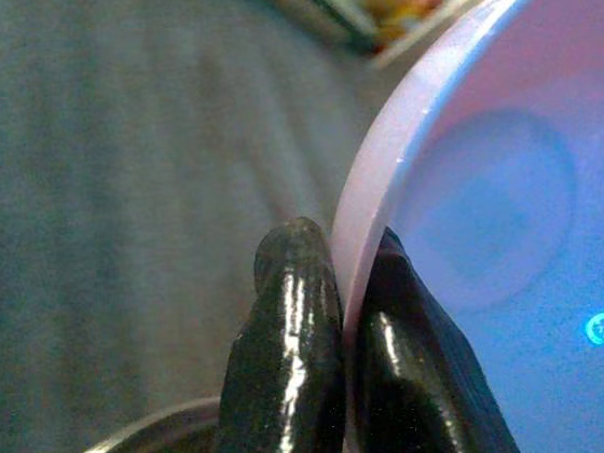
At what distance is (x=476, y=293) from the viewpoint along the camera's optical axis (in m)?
0.138

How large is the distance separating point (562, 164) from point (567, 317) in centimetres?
5.0

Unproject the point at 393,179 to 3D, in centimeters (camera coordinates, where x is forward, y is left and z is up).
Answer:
(6.2, -1.3, 0.7)

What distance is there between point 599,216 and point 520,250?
0.084ft

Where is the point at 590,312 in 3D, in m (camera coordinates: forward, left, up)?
(0.139, -0.092, -0.027)

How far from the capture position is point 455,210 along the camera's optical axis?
12.3cm

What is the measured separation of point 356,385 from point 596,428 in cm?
11.6

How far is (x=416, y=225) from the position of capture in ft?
0.398

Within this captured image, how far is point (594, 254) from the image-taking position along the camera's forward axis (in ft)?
0.445

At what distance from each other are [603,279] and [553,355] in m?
0.028

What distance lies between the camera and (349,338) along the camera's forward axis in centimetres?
6.8

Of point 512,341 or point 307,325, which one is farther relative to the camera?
point 512,341

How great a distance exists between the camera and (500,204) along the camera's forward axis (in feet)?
0.413

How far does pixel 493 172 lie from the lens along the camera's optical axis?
0.122 meters

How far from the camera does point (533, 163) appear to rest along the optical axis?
0.124 meters

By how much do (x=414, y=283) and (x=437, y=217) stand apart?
59 millimetres

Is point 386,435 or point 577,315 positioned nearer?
point 386,435

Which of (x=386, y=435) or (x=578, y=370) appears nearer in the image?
(x=386, y=435)

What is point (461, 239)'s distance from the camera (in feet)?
0.418

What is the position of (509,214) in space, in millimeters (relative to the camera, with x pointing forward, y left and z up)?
(128, -61, 4)

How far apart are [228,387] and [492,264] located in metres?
0.102
